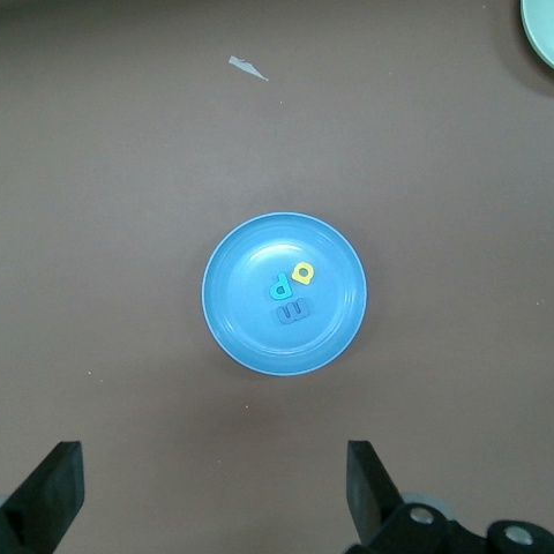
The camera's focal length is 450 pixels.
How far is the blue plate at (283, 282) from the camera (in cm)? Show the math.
Physical span ~ 19.6 cm
Opposite edges: (202, 293), (366, 293)
Span in the image = 366 - 202 = 164 px
Depth = focal length * physical span / span in the image = 450 * 19.6 / 164 = 53.8 cm
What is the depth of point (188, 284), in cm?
56.2
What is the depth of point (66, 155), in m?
0.553
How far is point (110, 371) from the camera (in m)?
0.570
